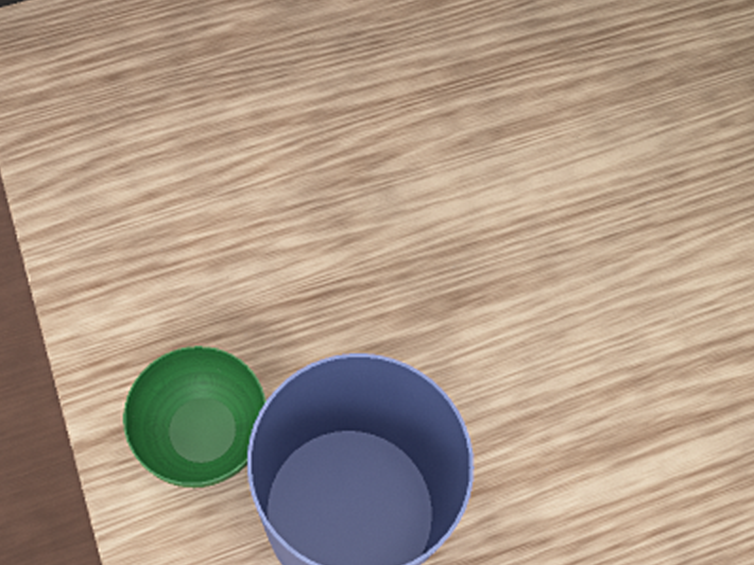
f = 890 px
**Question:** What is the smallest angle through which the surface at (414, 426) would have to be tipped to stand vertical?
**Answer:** Roughly 0°

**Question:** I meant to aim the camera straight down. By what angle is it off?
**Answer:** Roughly 25°

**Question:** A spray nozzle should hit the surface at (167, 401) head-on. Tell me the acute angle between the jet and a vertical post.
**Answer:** Roughly 40°

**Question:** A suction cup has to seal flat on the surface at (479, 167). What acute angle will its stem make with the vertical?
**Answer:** Roughly 0°

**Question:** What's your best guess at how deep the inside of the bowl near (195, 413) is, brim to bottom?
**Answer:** Roughly 1.7 inches

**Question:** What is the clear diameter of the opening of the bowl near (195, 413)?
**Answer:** Roughly 3.8 inches

